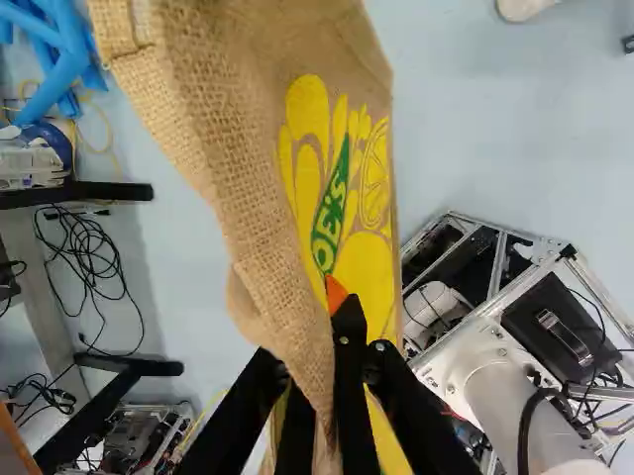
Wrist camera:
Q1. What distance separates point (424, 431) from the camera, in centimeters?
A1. Approximately 8.6 cm.

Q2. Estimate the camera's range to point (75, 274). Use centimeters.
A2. Approximately 110.0 cm.

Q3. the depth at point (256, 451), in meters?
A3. Approximately 1.335 m.

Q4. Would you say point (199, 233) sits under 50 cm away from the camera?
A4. No.

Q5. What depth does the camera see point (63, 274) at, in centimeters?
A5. Approximately 110.3 cm.

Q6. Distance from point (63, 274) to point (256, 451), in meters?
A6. Approximately 1.367 m.

